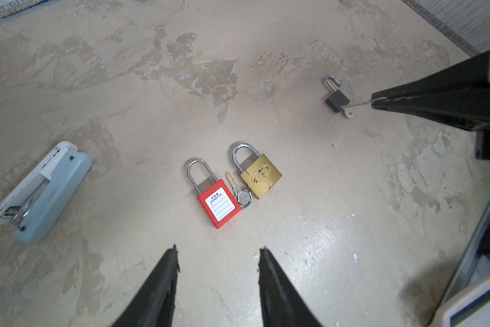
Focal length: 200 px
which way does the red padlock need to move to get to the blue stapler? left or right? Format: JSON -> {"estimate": "left"}
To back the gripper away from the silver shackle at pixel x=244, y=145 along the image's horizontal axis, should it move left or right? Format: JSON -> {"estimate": "left"}
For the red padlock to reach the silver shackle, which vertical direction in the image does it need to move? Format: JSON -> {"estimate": "up"}
